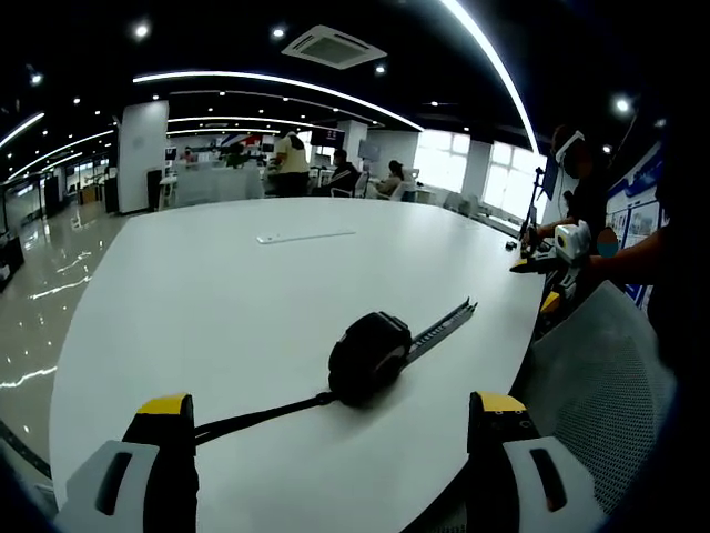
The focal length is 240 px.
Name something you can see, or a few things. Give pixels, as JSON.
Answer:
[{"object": "ceiling vent", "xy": [333, 47]}]

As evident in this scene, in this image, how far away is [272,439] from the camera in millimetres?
172

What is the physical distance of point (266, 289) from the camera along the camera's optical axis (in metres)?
0.387

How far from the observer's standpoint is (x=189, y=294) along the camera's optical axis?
333 mm

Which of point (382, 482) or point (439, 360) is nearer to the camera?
point (382, 482)

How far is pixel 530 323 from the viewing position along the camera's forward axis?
40.2 centimetres

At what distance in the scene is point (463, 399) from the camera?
232 mm

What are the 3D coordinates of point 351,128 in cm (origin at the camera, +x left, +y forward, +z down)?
(-24.6, 582.9, -446.2)

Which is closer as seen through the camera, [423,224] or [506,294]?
[506,294]

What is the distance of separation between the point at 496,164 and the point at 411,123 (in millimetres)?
2436

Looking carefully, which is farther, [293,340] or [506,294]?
[506,294]

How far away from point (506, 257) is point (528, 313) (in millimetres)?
537

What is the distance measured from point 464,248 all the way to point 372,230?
378 millimetres

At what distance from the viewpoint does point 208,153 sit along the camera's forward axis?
186.88 inches

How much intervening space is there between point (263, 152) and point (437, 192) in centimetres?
475.8

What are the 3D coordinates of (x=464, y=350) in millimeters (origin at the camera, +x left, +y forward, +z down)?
(-185, 314, 104)

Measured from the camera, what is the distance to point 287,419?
19.5 centimetres

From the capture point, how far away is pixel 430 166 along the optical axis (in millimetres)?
5675
